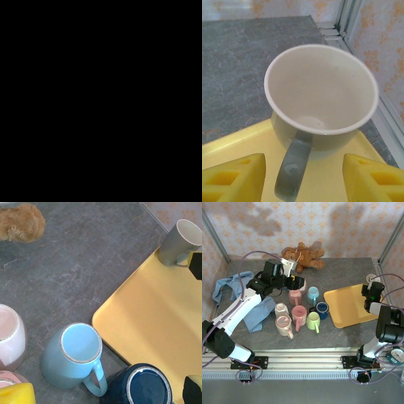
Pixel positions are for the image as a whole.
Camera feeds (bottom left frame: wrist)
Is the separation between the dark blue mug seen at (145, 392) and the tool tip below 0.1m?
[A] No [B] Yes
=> A
